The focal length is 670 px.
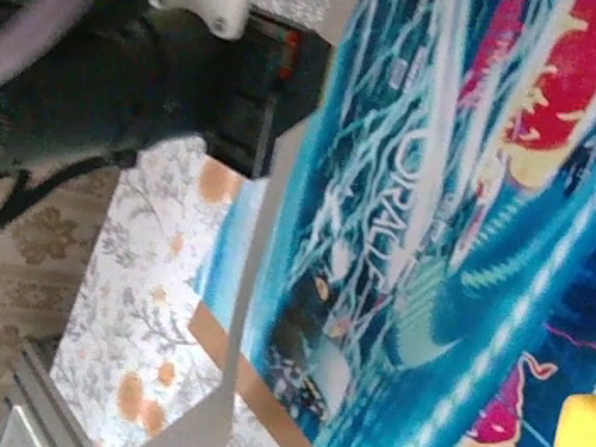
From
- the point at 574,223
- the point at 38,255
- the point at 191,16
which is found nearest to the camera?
the point at 191,16

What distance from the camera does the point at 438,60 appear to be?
1.309 feet

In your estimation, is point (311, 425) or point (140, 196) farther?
point (140, 196)

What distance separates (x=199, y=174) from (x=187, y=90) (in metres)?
0.30

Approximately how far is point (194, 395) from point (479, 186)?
27.7 centimetres

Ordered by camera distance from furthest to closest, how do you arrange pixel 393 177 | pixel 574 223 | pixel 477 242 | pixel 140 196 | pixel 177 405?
pixel 140 196 > pixel 177 405 > pixel 393 177 > pixel 477 242 > pixel 574 223

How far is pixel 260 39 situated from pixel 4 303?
55.2 cm

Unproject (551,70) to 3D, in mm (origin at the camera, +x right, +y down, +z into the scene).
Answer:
(132, -80, 348)

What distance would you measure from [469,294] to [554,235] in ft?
0.18

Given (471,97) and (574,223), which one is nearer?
(574,223)

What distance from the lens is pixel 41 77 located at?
0.21 m

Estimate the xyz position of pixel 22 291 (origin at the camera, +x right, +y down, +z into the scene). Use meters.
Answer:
(-0.300, 0.074, 0.712)

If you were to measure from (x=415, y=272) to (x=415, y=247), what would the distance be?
0.048ft

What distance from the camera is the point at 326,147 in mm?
453

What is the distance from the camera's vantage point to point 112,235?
2.094 ft

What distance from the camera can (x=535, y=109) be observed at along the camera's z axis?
1.152 ft

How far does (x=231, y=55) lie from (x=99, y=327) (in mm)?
422

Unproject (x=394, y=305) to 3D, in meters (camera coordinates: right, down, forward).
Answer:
(0.056, 0.047, 0.395)

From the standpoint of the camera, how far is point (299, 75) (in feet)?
0.92

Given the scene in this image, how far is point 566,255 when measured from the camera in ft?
1.08

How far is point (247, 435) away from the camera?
46.7 cm

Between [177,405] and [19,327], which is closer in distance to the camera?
[177,405]

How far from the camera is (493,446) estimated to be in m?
0.34
